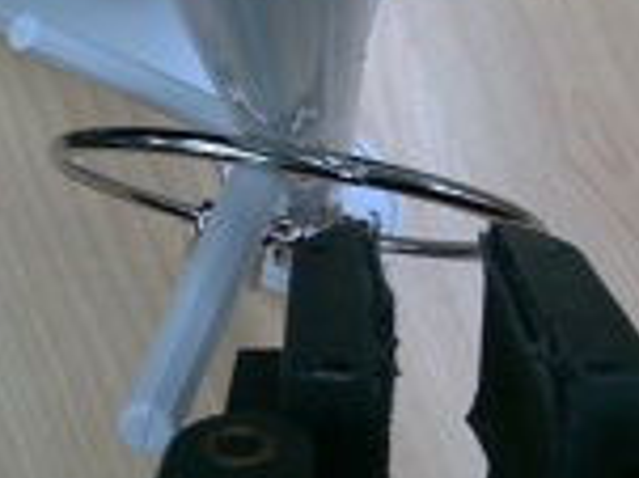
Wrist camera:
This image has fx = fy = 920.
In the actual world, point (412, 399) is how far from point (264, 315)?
5.9 cm
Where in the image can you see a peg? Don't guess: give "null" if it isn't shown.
(196, 310)
